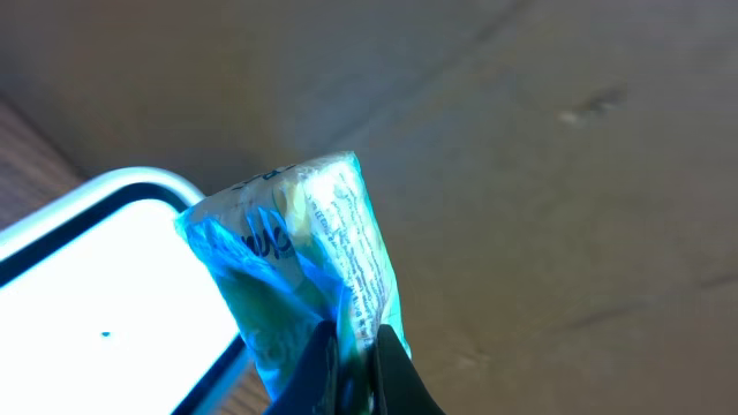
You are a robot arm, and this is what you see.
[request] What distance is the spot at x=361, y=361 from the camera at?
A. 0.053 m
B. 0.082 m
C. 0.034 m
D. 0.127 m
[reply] B. 0.082 m
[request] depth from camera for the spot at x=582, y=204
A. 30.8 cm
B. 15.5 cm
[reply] B. 15.5 cm
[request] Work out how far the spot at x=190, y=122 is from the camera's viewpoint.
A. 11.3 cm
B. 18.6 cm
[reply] B. 18.6 cm
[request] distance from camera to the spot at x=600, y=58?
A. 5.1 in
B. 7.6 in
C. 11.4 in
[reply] A. 5.1 in
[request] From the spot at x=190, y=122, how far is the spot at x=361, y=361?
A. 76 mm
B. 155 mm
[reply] B. 155 mm
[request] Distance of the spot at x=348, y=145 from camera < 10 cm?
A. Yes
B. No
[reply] B. No
